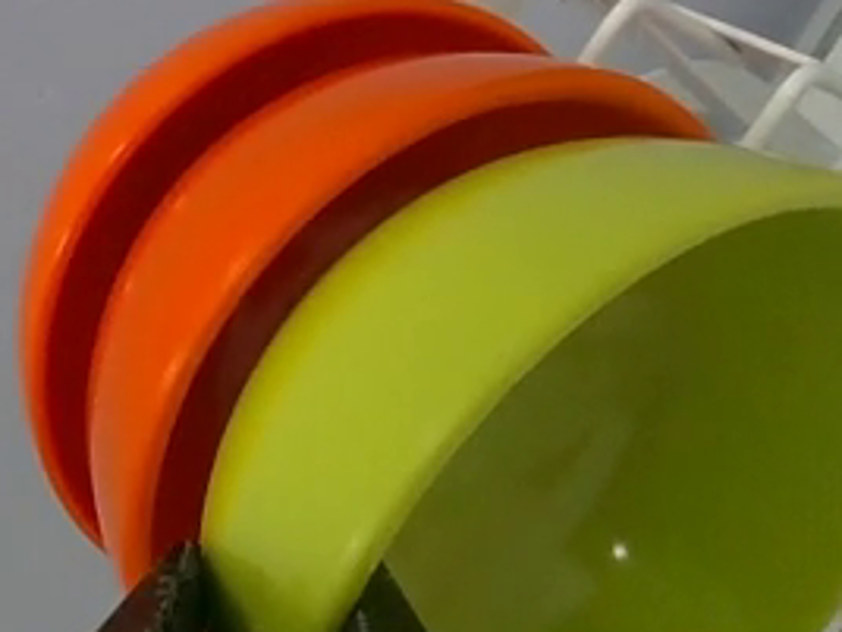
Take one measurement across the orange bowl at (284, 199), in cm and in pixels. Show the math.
Physical span ≈ 7.8 cm
Opposite edges: (93, 426), (563, 63)
Span in the image = sqrt((563 - 93)^2 + (426 - 63)^2) = 594 px
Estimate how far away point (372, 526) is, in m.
0.12
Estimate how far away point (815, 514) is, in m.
0.21
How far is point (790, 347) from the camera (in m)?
0.19
